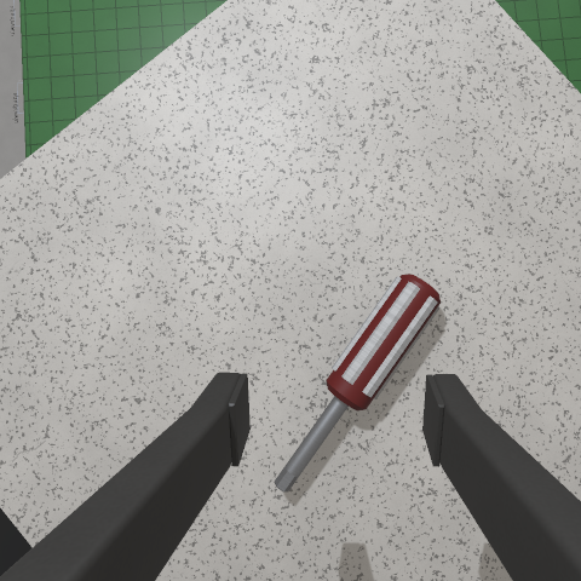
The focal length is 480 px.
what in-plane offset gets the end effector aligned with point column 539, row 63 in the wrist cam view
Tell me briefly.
Before approaching point column 539, row 63, the arm must first move 0.119m right and 0.118m up.

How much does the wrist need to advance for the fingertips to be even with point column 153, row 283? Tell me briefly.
The remaining forward travel before the fingers are even with point column 153, row 283 is 0.134m.

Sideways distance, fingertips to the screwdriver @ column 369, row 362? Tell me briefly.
Taken left-right from the claw, the screwdriver @ column 369, row 362 is located 0.016m right.

